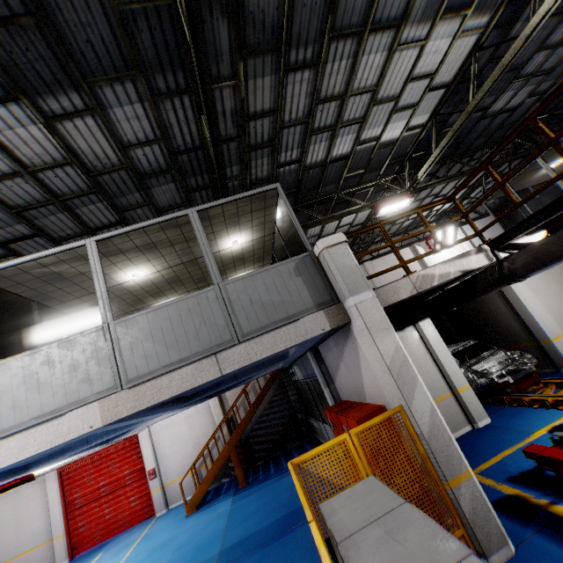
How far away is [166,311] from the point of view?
507 centimetres

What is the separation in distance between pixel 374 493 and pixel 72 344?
4989mm

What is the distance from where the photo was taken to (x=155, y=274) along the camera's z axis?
7.52 metres

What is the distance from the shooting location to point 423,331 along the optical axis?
881 cm

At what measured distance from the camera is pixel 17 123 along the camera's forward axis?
16.5 ft

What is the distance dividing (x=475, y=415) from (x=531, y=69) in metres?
11.4

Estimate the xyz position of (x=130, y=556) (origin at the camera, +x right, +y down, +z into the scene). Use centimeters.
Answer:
(-530, 967, 990)

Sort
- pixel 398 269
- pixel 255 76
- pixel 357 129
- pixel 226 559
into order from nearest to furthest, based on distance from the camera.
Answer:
pixel 255 76 → pixel 226 559 → pixel 357 129 → pixel 398 269

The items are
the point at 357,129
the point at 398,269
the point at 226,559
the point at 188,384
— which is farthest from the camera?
the point at 398,269

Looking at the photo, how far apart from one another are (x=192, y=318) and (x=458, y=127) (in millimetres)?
9653

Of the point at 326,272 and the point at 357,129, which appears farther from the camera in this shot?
the point at 357,129

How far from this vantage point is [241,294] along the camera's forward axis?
5289mm

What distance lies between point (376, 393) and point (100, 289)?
551 centimetres

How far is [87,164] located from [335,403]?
338 inches

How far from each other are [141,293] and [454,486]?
26.9 feet

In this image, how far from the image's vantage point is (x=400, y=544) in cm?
172

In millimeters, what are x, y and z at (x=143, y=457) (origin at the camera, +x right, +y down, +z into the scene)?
(-6874, 8806, 14055)

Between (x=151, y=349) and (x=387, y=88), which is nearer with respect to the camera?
(x=151, y=349)

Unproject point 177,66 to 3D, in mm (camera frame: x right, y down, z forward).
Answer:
(-1940, -4002, 5238)

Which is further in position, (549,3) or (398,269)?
(398,269)

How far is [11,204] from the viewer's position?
6383mm

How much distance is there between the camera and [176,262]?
24.4 feet

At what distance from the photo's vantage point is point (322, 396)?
15828mm
